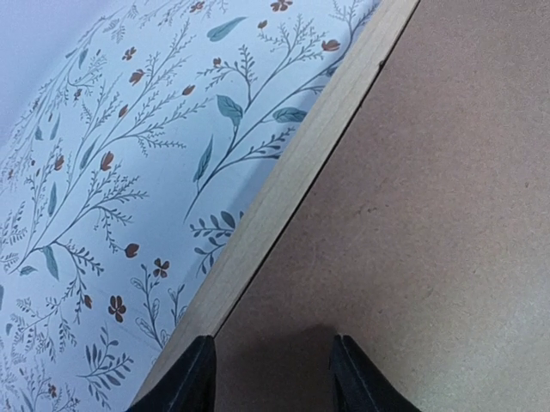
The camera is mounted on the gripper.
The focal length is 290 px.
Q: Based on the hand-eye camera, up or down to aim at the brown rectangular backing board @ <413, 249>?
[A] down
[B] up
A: B
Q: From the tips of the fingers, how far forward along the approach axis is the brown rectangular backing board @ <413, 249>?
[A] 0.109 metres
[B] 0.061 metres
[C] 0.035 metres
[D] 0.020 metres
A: D
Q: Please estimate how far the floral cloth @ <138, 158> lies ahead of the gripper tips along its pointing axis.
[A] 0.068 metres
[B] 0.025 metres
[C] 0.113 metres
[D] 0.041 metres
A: C
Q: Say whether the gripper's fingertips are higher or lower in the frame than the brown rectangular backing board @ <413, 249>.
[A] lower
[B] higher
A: A
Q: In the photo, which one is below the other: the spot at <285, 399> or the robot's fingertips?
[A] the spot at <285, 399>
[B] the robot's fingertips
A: A
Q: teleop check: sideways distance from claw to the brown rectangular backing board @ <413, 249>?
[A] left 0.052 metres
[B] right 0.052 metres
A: B
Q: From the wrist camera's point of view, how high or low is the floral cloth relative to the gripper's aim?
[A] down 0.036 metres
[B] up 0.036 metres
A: B
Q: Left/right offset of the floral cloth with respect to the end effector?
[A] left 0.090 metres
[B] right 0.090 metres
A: A
